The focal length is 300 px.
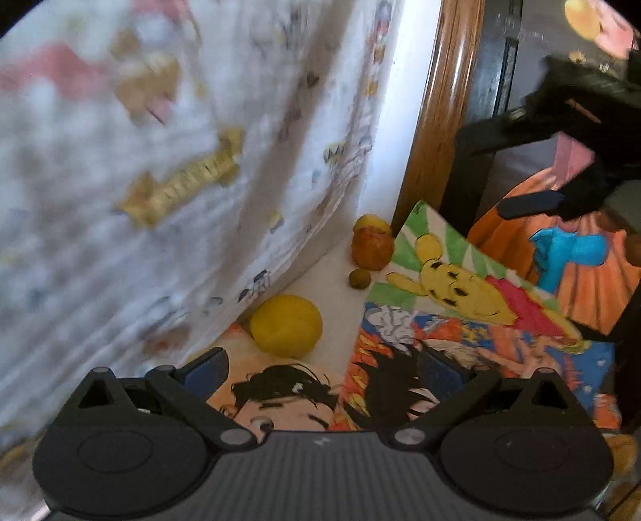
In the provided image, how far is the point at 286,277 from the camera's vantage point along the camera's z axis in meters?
0.336

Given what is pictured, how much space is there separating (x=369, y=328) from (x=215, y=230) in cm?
21.9

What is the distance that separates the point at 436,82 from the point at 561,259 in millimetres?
552

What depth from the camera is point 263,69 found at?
117 mm

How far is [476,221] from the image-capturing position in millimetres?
656

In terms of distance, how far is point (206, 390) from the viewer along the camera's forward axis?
107mm

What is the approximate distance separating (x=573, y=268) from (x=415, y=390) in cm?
68.1

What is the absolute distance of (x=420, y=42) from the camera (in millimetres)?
364

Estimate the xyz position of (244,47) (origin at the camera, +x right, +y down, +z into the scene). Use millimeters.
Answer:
(-35, -102, 99)

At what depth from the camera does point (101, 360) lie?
9.7 centimetres

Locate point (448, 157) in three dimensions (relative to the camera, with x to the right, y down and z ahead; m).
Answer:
(0.210, -0.201, 0.438)

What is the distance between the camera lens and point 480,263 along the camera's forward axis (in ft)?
1.627

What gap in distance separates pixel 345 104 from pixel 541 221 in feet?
2.052

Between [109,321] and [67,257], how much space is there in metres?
0.036

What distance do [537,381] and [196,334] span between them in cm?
17.9

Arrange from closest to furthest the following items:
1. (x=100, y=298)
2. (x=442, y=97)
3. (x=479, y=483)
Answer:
(x=479, y=483) → (x=100, y=298) → (x=442, y=97)

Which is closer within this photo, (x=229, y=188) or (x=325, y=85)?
(x=229, y=188)

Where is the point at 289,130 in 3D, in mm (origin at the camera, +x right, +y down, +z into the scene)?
(-25, -111, 205)

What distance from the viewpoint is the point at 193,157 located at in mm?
108

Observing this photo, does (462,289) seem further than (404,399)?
Yes

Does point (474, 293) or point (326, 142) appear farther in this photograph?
point (474, 293)

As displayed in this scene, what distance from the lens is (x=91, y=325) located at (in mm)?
88

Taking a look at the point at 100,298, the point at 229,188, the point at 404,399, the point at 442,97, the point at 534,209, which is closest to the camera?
the point at 100,298
